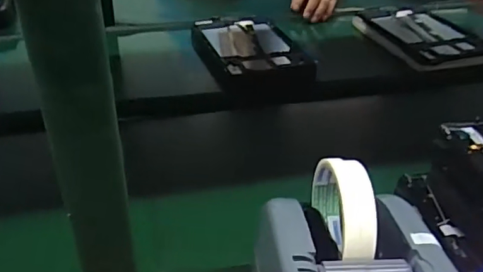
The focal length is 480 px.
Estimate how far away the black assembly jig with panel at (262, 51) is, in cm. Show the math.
Opposite edges: (201, 61), (311, 57)
Real size ≈ 19.7 cm
Size in the image = √((311 − 201)² + (61 − 57)²) = 110 px
Depth = focal length × real size / size in the image = 480 × 19.7 / 110 = 86.0 cm
